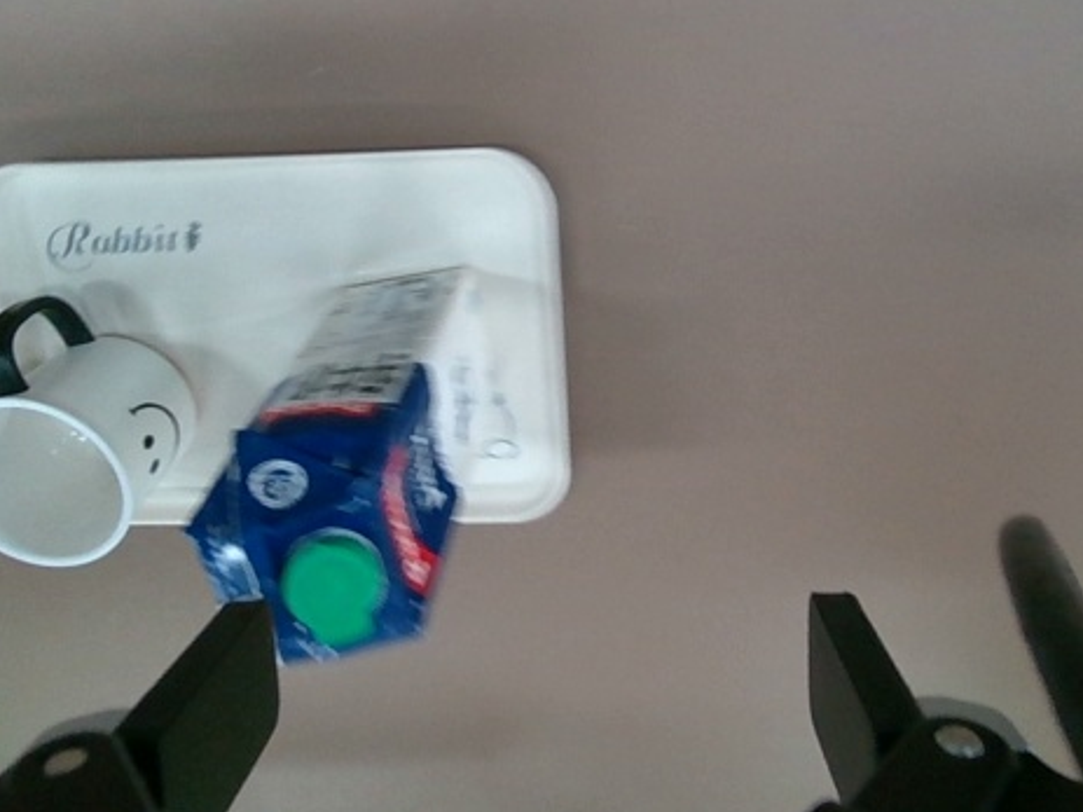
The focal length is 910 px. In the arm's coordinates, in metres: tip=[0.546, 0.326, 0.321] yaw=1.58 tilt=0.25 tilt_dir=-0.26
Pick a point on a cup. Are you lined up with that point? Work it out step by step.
Cup: at (47, 469)
Where the gripper would land: (616, 174)
Offset right in the image ≈ -0.298 m
Offset up in the image ≈ -0.144 m
Image right, in the arm's axes = (cos(yaw), sin(yaw)) = (cos(1.58), sin(1.58)) = (-0.009, 1.000)
Image up, in the arm's axes = (-sin(yaw), cos(yaw)) = (-1.000, -0.009)
Move = offset right · image right + offset up · image up = -0.298 · (-0.009, 1.000) + (-0.144) · (-1.000, -0.009) = (0.147, -0.297) m
Target = tip + move = (0.546, 0.326) + (0.147, -0.297) = (0.693, 0.029) m
Length of the move = √(0.147² + (-0.297)²) = 0.331 m
Lined up (within 0.02 m)? 0.331 ≥ 0.02, so no
